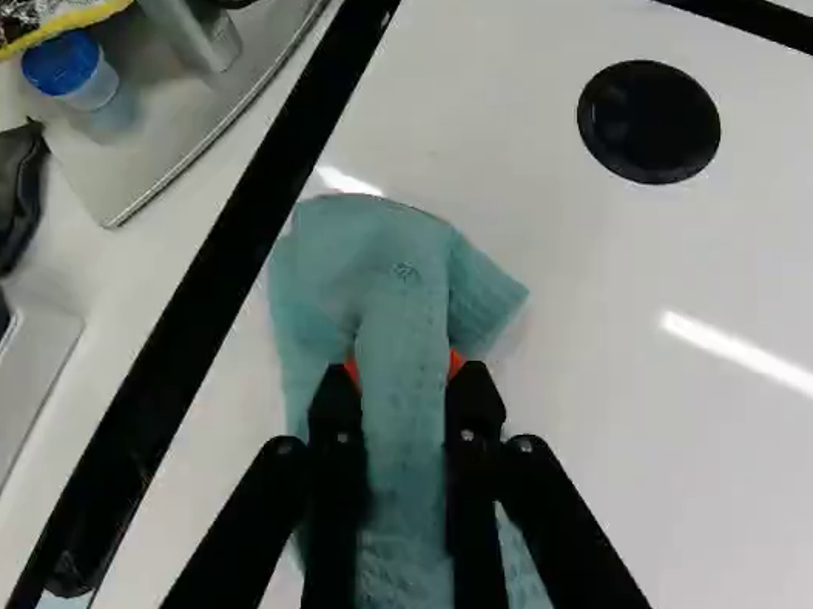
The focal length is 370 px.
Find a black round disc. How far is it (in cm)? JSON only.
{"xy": [648, 122], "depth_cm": 23.0}
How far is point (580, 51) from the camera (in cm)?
24.4
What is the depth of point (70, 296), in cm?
27.9
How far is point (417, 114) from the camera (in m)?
0.239
